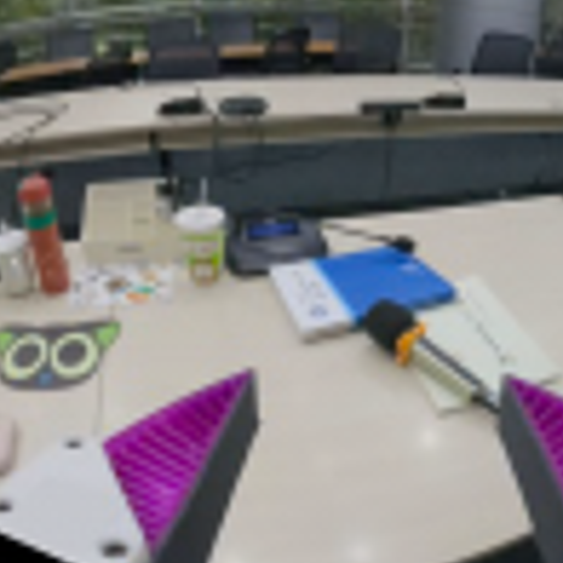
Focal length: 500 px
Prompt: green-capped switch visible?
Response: No.

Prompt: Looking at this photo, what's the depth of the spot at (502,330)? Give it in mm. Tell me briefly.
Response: 781 mm or so.

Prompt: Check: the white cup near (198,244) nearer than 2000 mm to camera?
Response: Yes.

